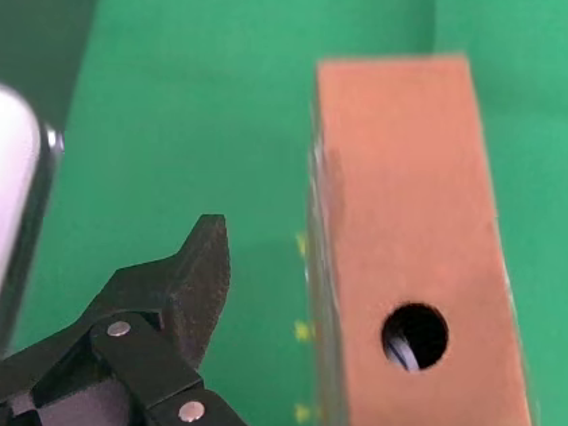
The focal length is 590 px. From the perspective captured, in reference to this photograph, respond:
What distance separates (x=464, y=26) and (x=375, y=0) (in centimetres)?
7.4

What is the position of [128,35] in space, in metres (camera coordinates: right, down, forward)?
(-0.116, -0.136, 0.472)

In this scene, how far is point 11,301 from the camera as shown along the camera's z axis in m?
0.430

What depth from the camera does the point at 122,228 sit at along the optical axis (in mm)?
431

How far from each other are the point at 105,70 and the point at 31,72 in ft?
0.180

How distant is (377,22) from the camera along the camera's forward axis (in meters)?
0.454

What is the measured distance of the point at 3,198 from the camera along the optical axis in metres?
0.448

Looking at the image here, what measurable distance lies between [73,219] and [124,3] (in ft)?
0.573

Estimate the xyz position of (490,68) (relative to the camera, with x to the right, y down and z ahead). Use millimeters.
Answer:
(159, -112, 433)

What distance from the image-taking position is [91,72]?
468 mm

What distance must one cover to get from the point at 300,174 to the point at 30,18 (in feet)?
0.806

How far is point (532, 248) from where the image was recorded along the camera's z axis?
39.5cm

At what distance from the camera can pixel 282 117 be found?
440 millimetres

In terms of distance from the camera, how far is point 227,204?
1.400ft
